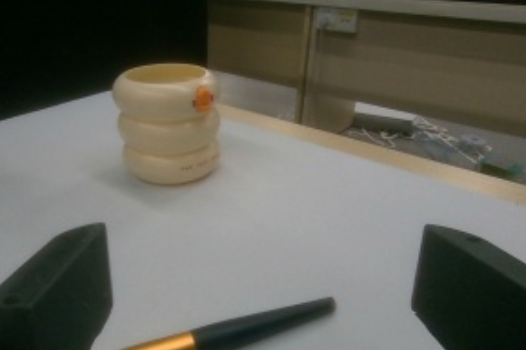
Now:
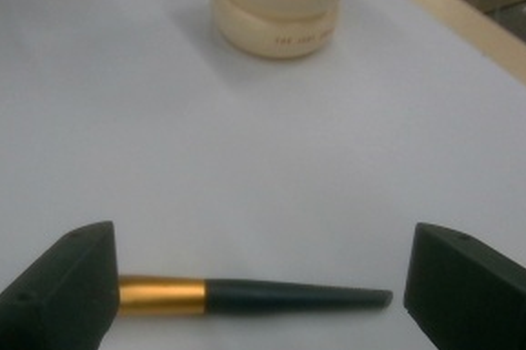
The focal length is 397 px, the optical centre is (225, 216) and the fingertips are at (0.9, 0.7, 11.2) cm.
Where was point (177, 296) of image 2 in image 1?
[172, 349]
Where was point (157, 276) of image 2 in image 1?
[150, 340]
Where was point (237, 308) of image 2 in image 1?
[223, 346]
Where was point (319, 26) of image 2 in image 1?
[208, 153]
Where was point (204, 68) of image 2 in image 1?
[131, 201]
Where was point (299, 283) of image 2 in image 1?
[264, 311]
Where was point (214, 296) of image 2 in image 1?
[201, 341]
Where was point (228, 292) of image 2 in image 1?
[213, 334]
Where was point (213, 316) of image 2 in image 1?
out of view
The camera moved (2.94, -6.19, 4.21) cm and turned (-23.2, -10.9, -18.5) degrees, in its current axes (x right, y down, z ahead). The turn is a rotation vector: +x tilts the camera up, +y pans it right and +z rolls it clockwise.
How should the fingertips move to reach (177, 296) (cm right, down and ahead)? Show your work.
Match in image 1: (172, 349)
Lens distortion: small
Without the rotation = (172, 349) rotated by (23.2, 10.9, 18.5) degrees = (236, 175)
Parallax in y = 175 - 296 = -121 px
Pixels from centre = 175 - 216 = -41 px
Depth = (focal length · move down - pixels from centre · move ahead) / parallax = (397 · (-6.19) - (-41) · 4.21) / (-121) = (-2457.43 - (-172.61)) / (-121) = -2284.82 / (-121) = 18.9 cm
Right of the camera = (x - centre x) · depth / focal length = (177 - 225) · 18.9 / 397 = -2.3 cm
Down from the camera = (y - centre y) · depth / focal length = (296 - 216) · 18.9 / 397 = 3.8 cm
Offset = (right, down, depth) - fingertips = (-2.3, 3.8, 18.9) - (0.9, 0.7, 11.2) = (-3.2, 3.1, 7.7) cm
Between the fingers? no
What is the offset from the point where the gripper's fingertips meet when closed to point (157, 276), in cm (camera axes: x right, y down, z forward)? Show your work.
Match in image 1: (150, 340)
Lens distortion: small
Without the rotation = (150, 340) rotated by (23.2, 10.9, 18.5) degrees = (219, 160)
Parallax in y = 160 - 276 = -116 px
Pixels from centre = 160 - 216 = -56 px
Depth = (focal length · move down - pixels from centre · move ahead) / parallax = (397 · (-6.19) - (-56) · 4.21) / (-116) = (-2457.43 - (-235.76)) / (-116) = -2221.67 / (-116) = 19.2 cm
Right of the camera = (x - centre x) · depth / focal length = (157 - 225) · 19.2 / 397 = -3.3 cm
Down from the camera = (y - centre y) · depth / focal length = (276 - 216) · 19.2 / 397 = 2.9 cm
Offset = (right, down, depth) - fingertips = (-3.3, 2.9, 19.2) - (0.9, 0.7, 11.2) = (-4.2, 2.2, 8.0) cm
Between the fingers? no
